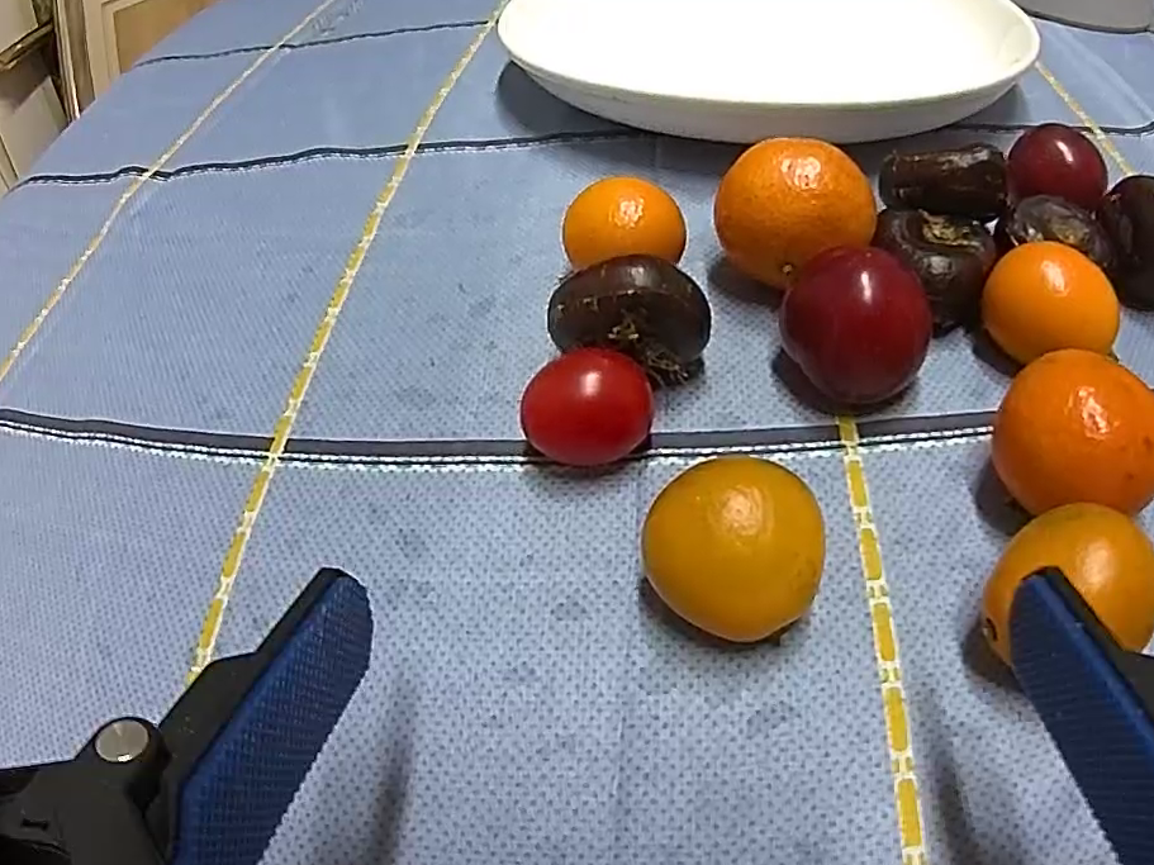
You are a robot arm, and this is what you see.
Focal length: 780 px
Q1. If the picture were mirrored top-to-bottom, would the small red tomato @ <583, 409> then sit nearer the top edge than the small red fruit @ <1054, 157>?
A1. yes

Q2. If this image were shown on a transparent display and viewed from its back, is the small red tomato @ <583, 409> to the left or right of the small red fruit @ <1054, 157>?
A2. right

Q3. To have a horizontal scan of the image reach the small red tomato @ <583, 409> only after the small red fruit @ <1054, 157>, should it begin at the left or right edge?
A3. right

